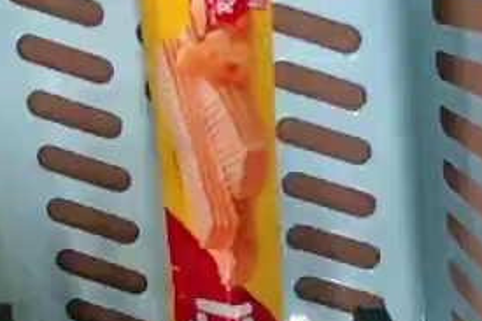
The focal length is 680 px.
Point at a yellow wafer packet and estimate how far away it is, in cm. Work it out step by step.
Position in the image: (211, 202)
Opposite edges: (161, 173), (275, 167)
Size in the image = sqrt((275 - 161)^2 + (173 - 167)^2) = 114 px
Physical size ≈ 2.7 cm
Depth = focal length * physical size / size in the image = 680 * 2.7 / 114 = 16.1 cm
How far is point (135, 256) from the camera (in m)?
0.27
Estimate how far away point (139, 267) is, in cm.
27.4
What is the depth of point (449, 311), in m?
0.25
